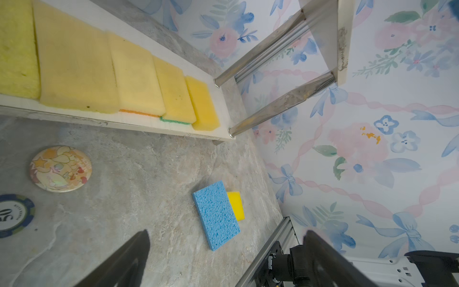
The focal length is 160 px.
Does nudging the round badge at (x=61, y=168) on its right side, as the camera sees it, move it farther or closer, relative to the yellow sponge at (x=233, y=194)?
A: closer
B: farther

B

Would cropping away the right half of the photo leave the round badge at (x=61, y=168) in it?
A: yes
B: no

A

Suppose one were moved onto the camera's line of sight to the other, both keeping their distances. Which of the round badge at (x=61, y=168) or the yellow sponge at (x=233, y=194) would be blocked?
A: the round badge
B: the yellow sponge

B

